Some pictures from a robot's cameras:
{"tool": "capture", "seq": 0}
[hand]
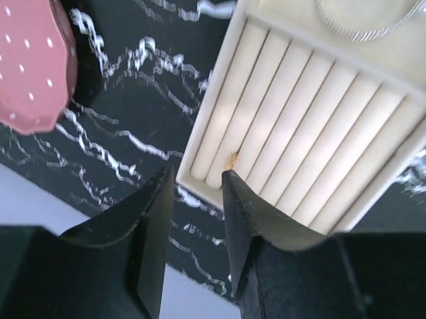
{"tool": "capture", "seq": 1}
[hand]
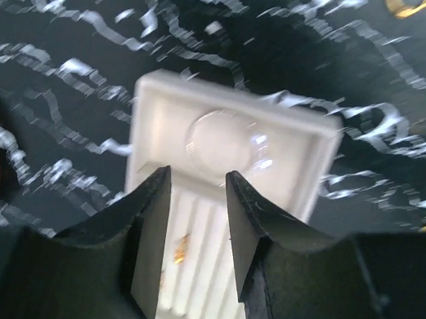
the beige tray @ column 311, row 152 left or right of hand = right
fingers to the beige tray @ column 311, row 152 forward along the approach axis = 5.2 centimeters
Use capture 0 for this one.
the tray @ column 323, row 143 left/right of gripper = right
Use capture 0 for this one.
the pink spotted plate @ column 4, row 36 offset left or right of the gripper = 20.7 centimeters left
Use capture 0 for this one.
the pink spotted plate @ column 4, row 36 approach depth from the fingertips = 21.4 centimeters
